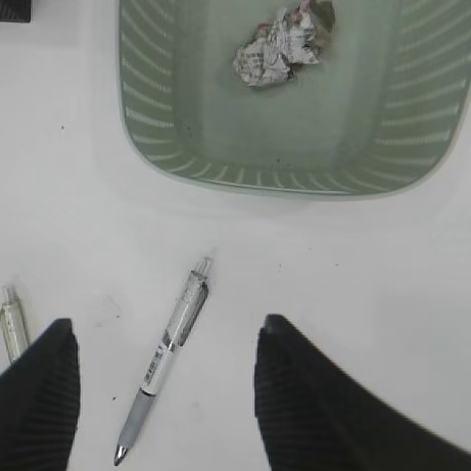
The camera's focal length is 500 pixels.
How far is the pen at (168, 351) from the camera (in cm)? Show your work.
True span ~ 15.3 cm
Edges: (118, 465), (210, 258)
Apparent span = sqrt((210 - 118)**2 + (465 - 258)**2) = 227 px
Distance = focal length * true span / apparent span = 500 * 15.3 / 227 = 33.7 cm
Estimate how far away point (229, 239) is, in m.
0.32
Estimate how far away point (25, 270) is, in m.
0.34
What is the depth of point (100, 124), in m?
0.32
